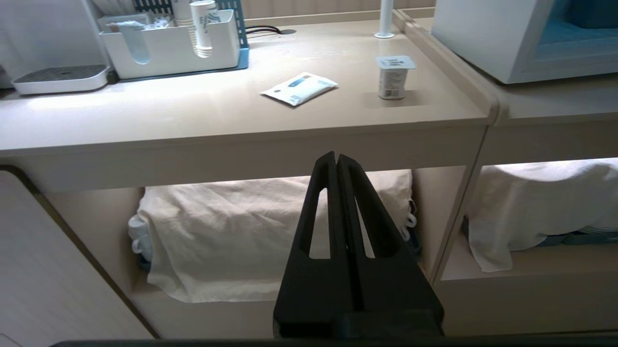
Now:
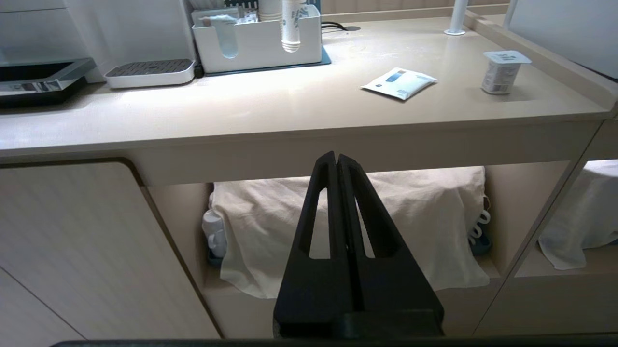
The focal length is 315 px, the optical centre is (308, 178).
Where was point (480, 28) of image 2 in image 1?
[407, 31]
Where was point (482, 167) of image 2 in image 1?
[408, 171]
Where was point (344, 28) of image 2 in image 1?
[279, 31]
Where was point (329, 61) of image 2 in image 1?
[245, 66]
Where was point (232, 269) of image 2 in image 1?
[161, 274]
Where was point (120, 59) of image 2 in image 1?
[35, 64]
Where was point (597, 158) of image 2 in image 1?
[490, 163]
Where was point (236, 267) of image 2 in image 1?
[164, 272]
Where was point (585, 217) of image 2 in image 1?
[509, 219]
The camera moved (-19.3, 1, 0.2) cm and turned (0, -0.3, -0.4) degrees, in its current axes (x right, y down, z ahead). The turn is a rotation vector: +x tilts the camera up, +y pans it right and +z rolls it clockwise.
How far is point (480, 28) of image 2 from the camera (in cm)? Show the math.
Same point in image 1: (407, 31)
Lens distortion: small
Corrected for the turn = (407, 31) rotated by (0, 0.3, 0.4) degrees = (410, 31)
Shift in x = 410 - 480 = -70 px
Pixels from centre = 410 - 308 = 102 px
Depth = (focal length × move right - pixels from centre × move ahead) / shift = (315 × (-19.3) - 102 × 0.2) / (-70) = (-6079.5 - 20.4) / (-70) = -6099.9 / (-70) = 87.1 cm
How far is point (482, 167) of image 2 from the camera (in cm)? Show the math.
Same point in image 1: (408, 171)
Lens distortion: small
Corrected for the turn = (408, 171) rotated by (0, 0.3, 0.4) degrees = (410, 172)
Shift in x = 410 - 482 = -72 px
Pixels from centre = 410 - 308 = 102 px
Depth = (focal length × move right - pixels from centre × move ahead) / shift = (315 × (-19.3) - 102 × 0.2) / (-72) = (-6079.5 - 20.4) / (-72) = -6099.9 / (-72) = 84.7 cm
